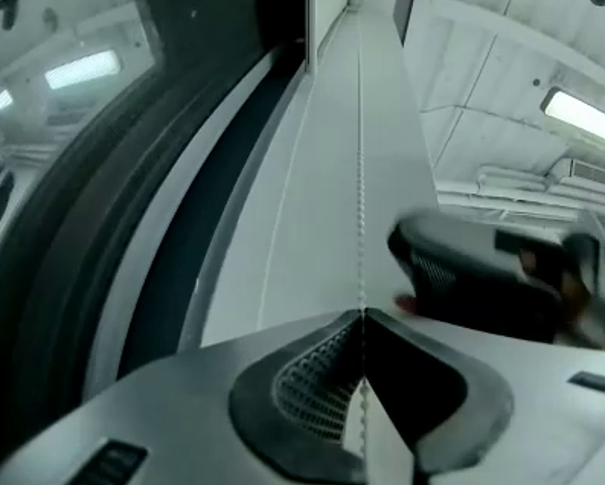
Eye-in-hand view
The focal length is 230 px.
Compared to the spot at pixel (288, 160), how much farther from the lens is the spot at pixel (412, 54)? Answer in m.
About 0.588 m.
Please compare the spot at pixel (433, 253) and the spot at pixel (291, 211) and say which is nearer to the camera.
The spot at pixel (433, 253).
Please give distance of the spot at pixel (319, 116) from the spot at pixel (288, 160). Answer in m.
About 0.111 m.
Depth check: which is nearer the camera, the spot at pixel (433, 162) or the spot at pixel (441, 226)?
The spot at pixel (441, 226).
Judging from the image, how far is the spot at pixel (412, 54) from the spot at pixel (433, 253)? Answer in m.
About 1.379 m.
Please verify whether the lens is less than 0.6 m from the spot at pixel (319, 116).
Yes.
Distance between the spot at pixel (433, 162) and the spot at pixel (441, 226) please
Answer in m.
About 2.163 m.
